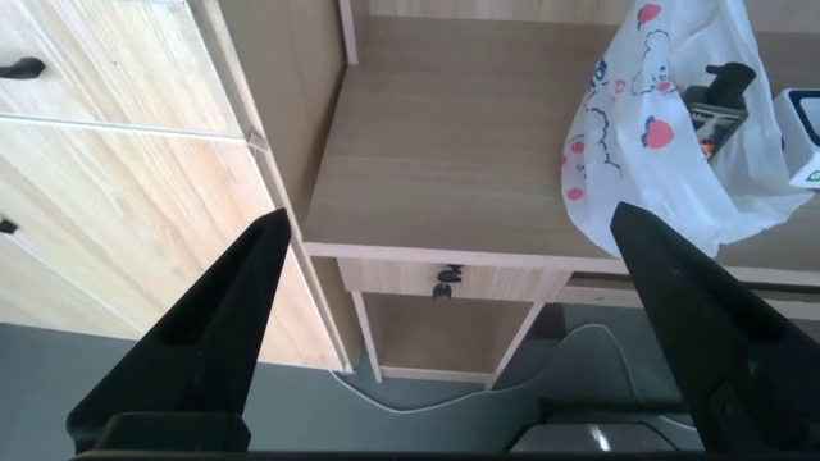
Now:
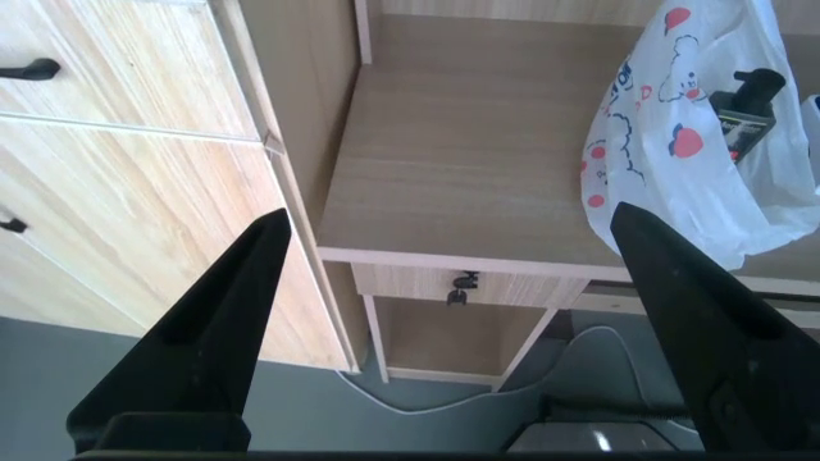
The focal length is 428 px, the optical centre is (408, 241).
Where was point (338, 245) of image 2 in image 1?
[324, 240]
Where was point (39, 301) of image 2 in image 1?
[31, 304]
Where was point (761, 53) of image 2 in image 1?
[735, 48]
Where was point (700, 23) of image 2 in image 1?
[671, 19]
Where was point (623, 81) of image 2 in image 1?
[600, 76]
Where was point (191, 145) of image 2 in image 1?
[176, 142]
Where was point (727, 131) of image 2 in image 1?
[701, 123]
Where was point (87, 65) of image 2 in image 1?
[72, 64]
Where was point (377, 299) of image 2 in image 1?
[365, 295]
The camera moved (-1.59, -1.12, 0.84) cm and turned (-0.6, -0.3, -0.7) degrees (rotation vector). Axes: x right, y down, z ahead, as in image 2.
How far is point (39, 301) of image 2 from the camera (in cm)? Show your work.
In image 1: (31, 304)
Lens distortion: small
Without the rotation = (31, 304) rotated by (0.6, 0.3, 0.7) degrees = (35, 295)
Disparity in y = 295 - 301 = -6 px, too small to triangulate
Depth: about 91.5 cm
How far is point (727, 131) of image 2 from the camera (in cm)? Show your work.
In image 1: (701, 123)
Lens distortion: small
Without the rotation = (701, 123) rotated by (0.6, 0.3, 0.7) degrees = (707, 121)
Disparity in x = 707 - 727 = -20 px
Pixels from centre = 707 - 408 = 299 px
Depth = (focal length * move right - pixels from centre * move ahead) / disparity = (428 * (-1.59) - 299 * 0.84) / (-20) = (-680.52 - 251.16) / (-20) = -931.68 / (-20) = 46.6 cm
